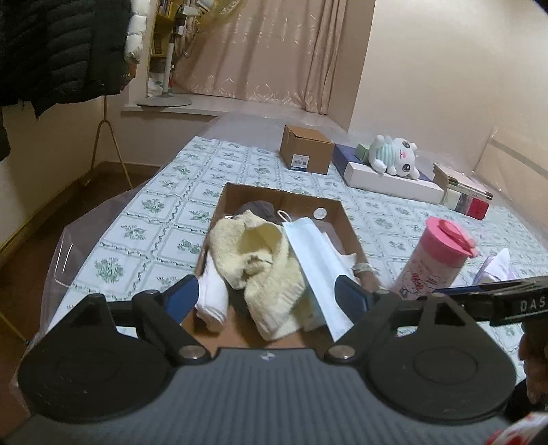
The range from the camera to the pink-lidded tumbler at (435,264) is twenty-nine centimetres.
The distance from the camera to the small cardboard carton at (307,154) is seventy-two centimetres.
Between the point at (242,165) and the pale blue face mask at (319,267), the one more in the foreground is the pale blue face mask at (319,267).
Of the plush bunny at (394,157) and the cream fluffy towel at (260,267), the shallower in depth is the cream fluffy towel.
The open cardboard box at (346,223) is at a depth of forty-two centimetres.
Of the point at (202,27) and the point at (369,14), the shallower in depth is the point at (369,14).
